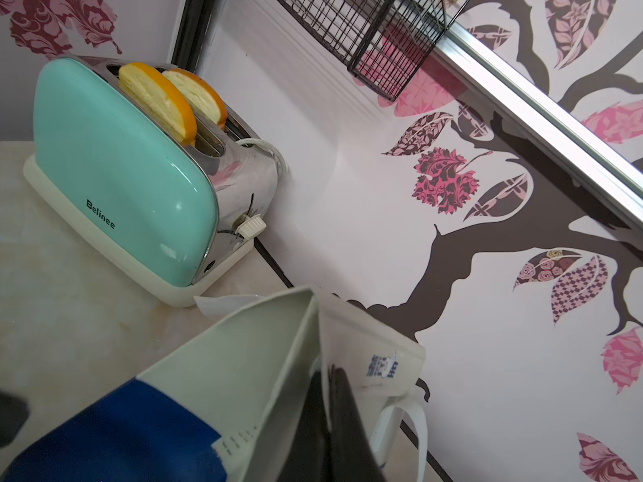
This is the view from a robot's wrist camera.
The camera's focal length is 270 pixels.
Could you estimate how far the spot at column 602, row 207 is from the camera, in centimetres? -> Depth: 29.2 centimetres.
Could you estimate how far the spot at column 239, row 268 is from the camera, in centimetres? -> Depth: 47.1 centimetres.
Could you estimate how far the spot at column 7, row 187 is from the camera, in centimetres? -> Depth: 34.4 centimetres.
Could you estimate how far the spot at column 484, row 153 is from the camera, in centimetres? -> Depth: 33.4 centimetres.
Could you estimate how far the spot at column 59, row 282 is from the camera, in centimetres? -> Depth: 31.7 centimetres.
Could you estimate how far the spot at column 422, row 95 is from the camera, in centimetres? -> Depth: 35.2 centimetres.
